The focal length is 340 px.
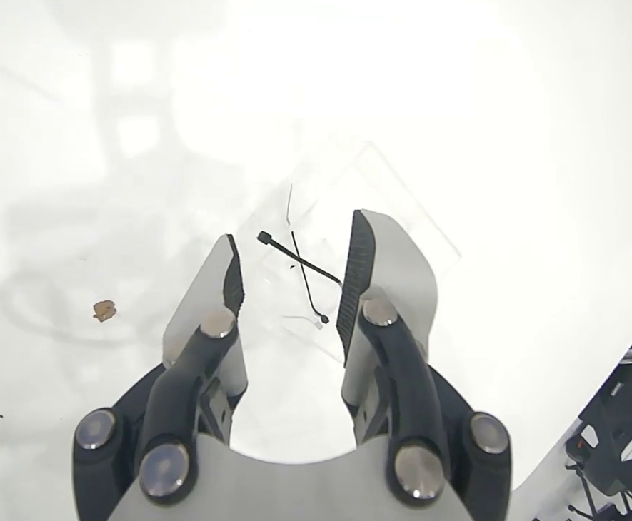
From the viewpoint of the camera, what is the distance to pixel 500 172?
234 mm

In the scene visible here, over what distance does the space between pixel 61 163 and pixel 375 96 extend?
0.160 m

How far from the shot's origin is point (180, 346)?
0.087 metres

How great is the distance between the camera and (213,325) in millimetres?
88

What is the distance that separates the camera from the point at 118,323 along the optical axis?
19.3 cm

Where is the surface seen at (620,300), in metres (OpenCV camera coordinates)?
(0.333, 0.047, 0.374)

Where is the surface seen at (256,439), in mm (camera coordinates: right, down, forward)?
(-46, 136, 272)

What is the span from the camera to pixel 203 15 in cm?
13.7

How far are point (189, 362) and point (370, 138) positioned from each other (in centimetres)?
15.6

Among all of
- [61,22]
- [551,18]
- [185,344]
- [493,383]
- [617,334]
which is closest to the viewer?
[185,344]

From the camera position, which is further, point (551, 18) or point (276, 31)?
point (551, 18)

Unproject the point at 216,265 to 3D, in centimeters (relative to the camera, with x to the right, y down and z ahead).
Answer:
(-3.2, 0.3, 10.9)

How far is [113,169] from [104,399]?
0.463 feet

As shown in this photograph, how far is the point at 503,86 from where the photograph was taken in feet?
0.666

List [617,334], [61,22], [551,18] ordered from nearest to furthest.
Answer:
[61,22]
[551,18]
[617,334]

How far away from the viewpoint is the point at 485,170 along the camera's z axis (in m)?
0.230

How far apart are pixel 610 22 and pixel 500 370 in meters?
0.304

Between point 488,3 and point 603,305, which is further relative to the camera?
point 603,305

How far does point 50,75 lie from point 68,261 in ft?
0.291

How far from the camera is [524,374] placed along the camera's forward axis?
1.204ft

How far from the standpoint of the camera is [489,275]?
27.9cm

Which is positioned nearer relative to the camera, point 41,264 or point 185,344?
point 185,344

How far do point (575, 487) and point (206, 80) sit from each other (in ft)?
11.687
